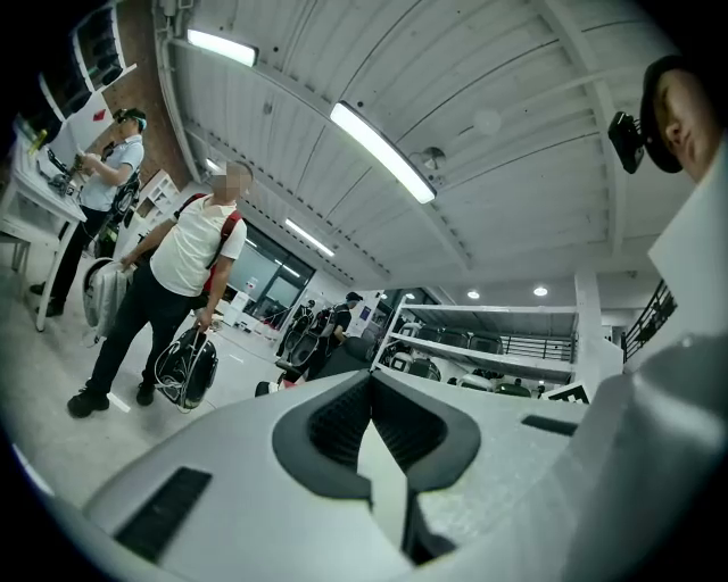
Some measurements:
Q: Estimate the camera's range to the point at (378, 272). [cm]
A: Maybe 382.1 centimetres.
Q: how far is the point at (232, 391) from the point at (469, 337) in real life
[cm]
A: That's roughly 246.7 centimetres.
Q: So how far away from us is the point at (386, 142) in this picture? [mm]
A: I'd say 1126 millimetres.
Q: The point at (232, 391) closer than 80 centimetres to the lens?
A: no
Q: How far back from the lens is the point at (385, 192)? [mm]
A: 2028 millimetres.
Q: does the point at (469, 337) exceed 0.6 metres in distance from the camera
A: yes
